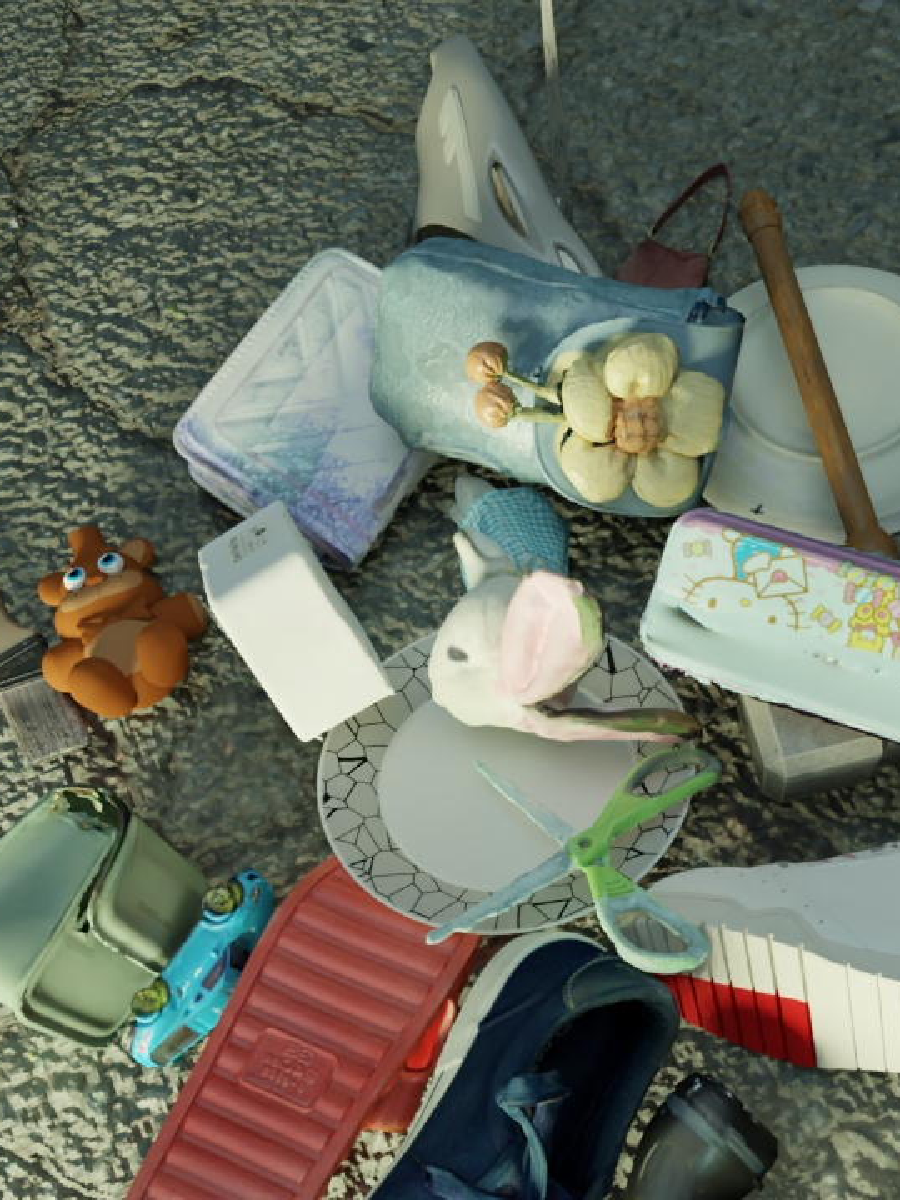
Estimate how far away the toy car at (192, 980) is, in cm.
74.9
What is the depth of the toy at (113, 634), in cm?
84.3
